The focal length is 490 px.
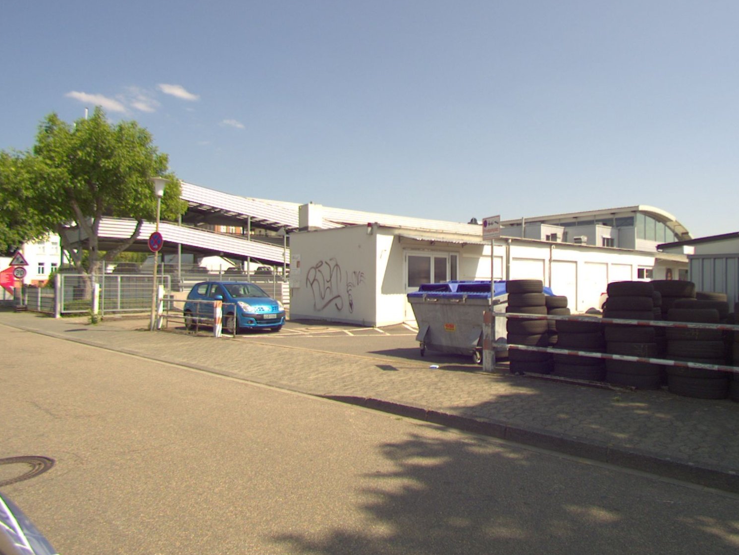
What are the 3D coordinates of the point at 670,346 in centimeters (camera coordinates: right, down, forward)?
(415, 92, 656)

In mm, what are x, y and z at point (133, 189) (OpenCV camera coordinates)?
(-12327, -4473, 26703)

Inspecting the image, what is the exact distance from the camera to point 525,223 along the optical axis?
67553 mm

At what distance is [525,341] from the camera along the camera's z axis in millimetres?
7199

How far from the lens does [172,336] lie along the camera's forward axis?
14.1 meters

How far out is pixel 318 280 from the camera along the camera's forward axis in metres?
18.8

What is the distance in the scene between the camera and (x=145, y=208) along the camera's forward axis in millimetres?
26617

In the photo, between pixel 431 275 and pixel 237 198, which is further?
pixel 237 198

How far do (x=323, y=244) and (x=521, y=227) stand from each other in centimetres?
4308

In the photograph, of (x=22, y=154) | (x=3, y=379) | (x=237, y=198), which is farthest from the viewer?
(x=237, y=198)

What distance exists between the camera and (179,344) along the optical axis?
41.0ft

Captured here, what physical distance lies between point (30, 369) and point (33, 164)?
19279mm

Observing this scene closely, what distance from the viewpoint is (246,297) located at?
14.3 m

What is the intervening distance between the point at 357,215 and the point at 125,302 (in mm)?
28018

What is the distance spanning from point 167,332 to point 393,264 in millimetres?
7079

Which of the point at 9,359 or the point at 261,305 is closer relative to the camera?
the point at 9,359

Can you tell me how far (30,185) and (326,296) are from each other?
645 inches

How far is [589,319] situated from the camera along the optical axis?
6463mm

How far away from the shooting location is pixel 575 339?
6.80 m

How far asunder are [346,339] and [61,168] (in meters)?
21.1

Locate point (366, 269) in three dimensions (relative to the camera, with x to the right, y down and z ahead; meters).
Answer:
(-0.06, -0.28, 16.23)

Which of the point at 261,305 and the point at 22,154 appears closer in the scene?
the point at 261,305

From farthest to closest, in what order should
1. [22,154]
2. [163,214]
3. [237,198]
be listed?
1. [237,198]
2. [163,214]
3. [22,154]
